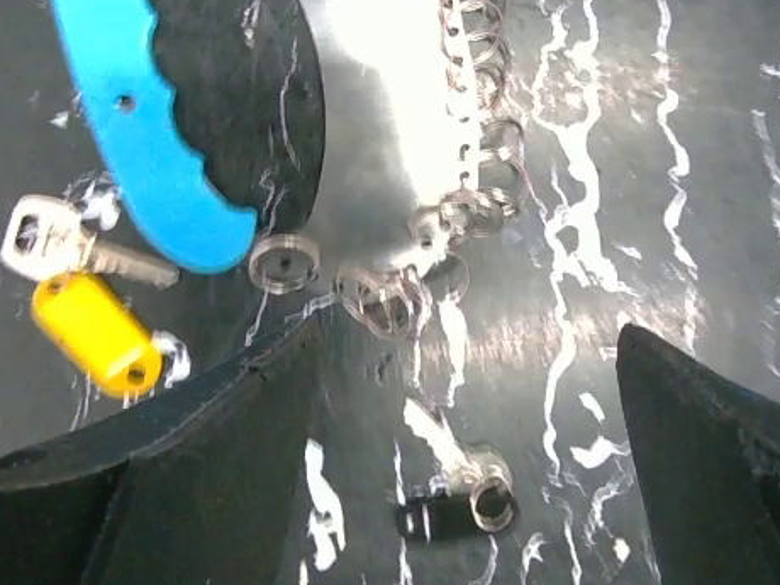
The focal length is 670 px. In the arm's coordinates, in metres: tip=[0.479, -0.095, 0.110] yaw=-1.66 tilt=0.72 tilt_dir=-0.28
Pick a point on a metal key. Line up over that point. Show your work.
Metal key: at (44, 245)
Spot straight below the gripper: (428, 265)
Gap right in the image: about -0.126 m
Gap up in the image: about 0.009 m
Image right, in the arm's axes = (cos(yaw), sin(yaw)) = (cos(-1.66), sin(-1.66)) = (-0.089, -0.996)
Image up, in the arm's axes = (-sin(yaw), cos(yaw)) = (0.996, -0.089)
Move = gap right * image right + gap up * image up = -0.126 * (-0.089, -0.996) + 0.009 * (0.996, -0.089) = (0.020, 0.125) m
New position = tip + move = (0.479, -0.095) + (0.020, 0.125) = (0.499, 0.030) m
Distance to move = sqrt(0.020^2 + 0.125^2) = 0.127 m
Lined up already (within 0.02 m)? 0.127 >= 0.02, so no
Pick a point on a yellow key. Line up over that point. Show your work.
Yellow key: at (78, 312)
Spot straight below the gripper: (428, 265)
Gap right in the image: about -0.116 m
Gap up in the image: about -0.013 m
Image right, in the arm's axes = (cos(yaw), sin(yaw)) = (cos(-1.66), sin(-1.66)) = (-0.089, -0.996)
Image up, in the arm's axes = (-sin(yaw), cos(yaw)) = (0.996, -0.089)
Move = gap right * image right + gap up * image up = -0.116 * (-0.089, -0.996) + (-0.013) * (0.996, -0.089) = (-0.003, 0.117) m
New position = tip + move = (0.479, -0.095) + (-0.003, 0.117) = (0.476, 0.022) m
Distance to move = sqrt((-0.003)^2 + 0.117^2) = 0.117 m
Lined up already (within 0.02 m)? 0.117 >= 0.02, so no
